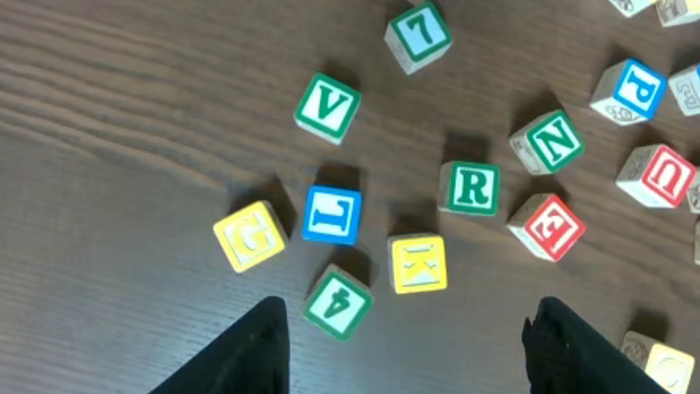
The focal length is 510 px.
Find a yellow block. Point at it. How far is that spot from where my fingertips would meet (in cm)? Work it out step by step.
Where the fingertips would meet: pixel (400, 328), depth ≈ 9.5 cm
Yellow block: pixel (249, 232), depth ≈ 28.2 cm
Ahead = object depth - fingertip depth = 28.2 - 9.5 = 18.7 cm
Right of the fingertips ≈ -8.5 cm
Down from the fingertips ≈ 1.3 cm
Total distance = √(ahead² + right² + down²) = √(18.7² + (-8.5)² + 1.3²) = 20.6 cm
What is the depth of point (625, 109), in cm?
32.5
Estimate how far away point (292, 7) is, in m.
0.328
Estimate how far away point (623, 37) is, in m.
0.358
